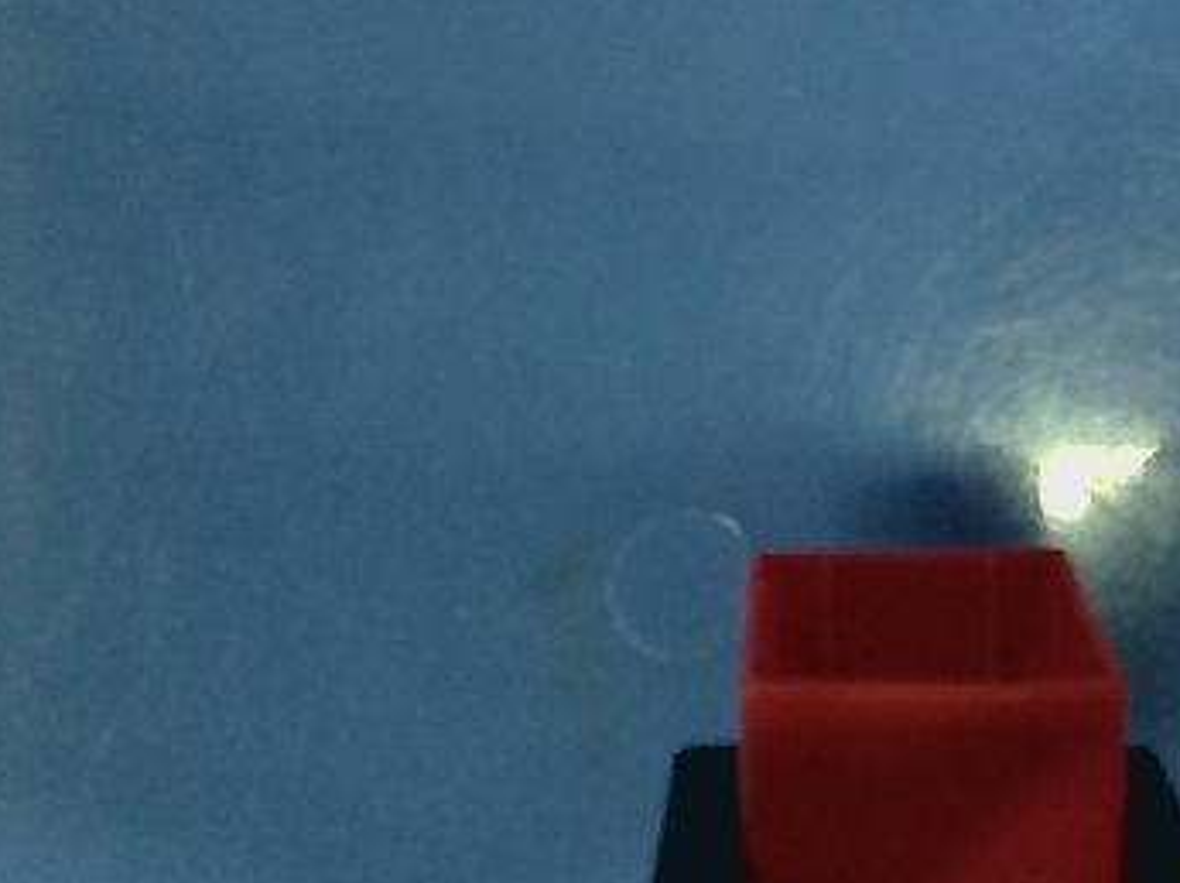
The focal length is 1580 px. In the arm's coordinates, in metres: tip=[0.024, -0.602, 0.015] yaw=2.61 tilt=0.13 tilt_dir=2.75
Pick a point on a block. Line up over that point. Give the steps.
Block: at (928, 788)
Going straight down, the gripper lands at: (931, 832)
Offset right in the image ~ -0.006 m
Offset up in the image ~ 0.016 m
Image right, in the arm's axes = (cos(yaw), sin(yaw)) = (cos(2.61), sin(2.61)) = (-0.862, 0.507)
Image up, in the arm's axes = (-sin(yaw), cos(yaw)) = (-0.507, -0.862)
Move = offset right * image right + offset up * image up = -0.006 * (-0.862, 0.507) + 0.016 * (-0.507, -0.862) = (-0.003, -0.017) m
New position = tip + move = (0.024, -0.602) + (-0.003, -0.017) = (0.021, -0.619) m
Distance to move = sqrt((-0.003)**2 + (-0.017)**2) = 0.017 m
Already lined up (within 0.02 m)? 0.017 < 0.02, so yes
